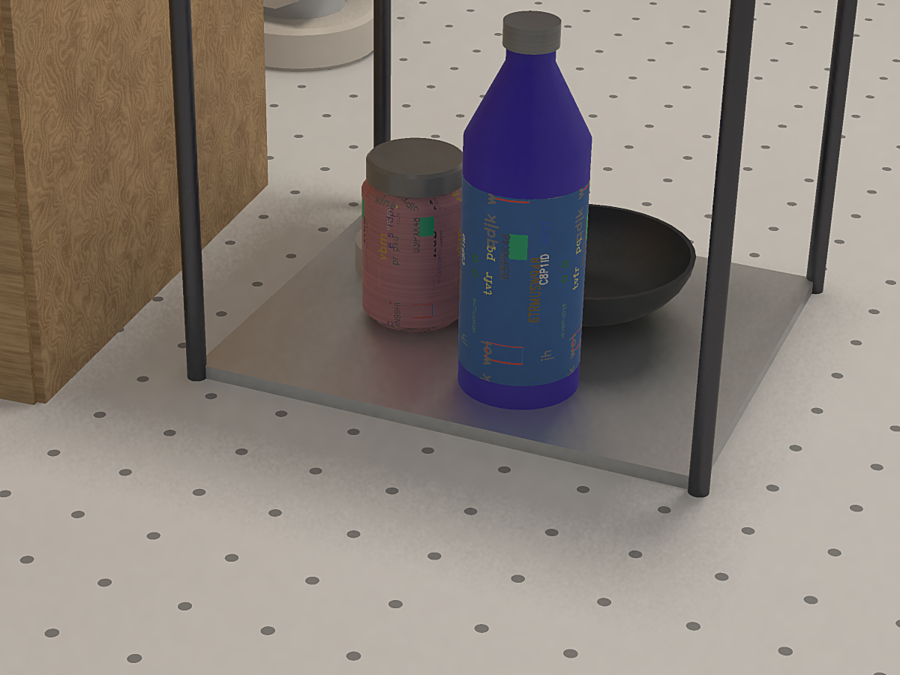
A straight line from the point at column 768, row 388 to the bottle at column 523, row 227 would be 19.1 centimetres long.
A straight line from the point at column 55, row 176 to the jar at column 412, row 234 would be 20.1 centimetres long.
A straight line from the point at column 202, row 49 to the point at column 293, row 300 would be 16.7 centimetres long.
